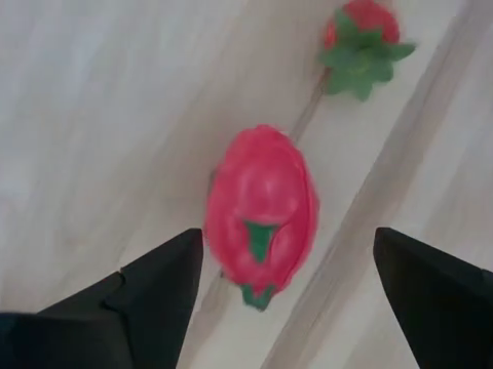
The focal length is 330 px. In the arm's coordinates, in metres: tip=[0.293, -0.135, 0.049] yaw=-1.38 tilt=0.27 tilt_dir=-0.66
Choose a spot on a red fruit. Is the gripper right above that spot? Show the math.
Red fruit: at (261, 209)
Where the gripper would land: (284, 236)
Gap right in the image ≈ -0.008 m
Gap up in the image ≈ 0.010 m
Image right, in the arm's axes = (cos(yaw), sin(yaw)) = (cos(-1.38), sin(-1.38)) = (0.190, -0.982)
Image up, in the arm's axes = (-sin(yaw), cos(yaw)) = (0.982, 0.190)
Move = gap right × image right + gap up × image up = -0.008 × (0.190, -0.982) + 0.010 × (0.982, 0.190) = (0.008, 0.010) m
Goal = tip + move = (0.293, -0.135) + (0.008, 0.010) = (0.301, -0.125) m
Distance to move = √(0.008² + 0.010²) = 0.013 m
Lined up (within 0.02 m)? 0.013 < 0.02, so yes
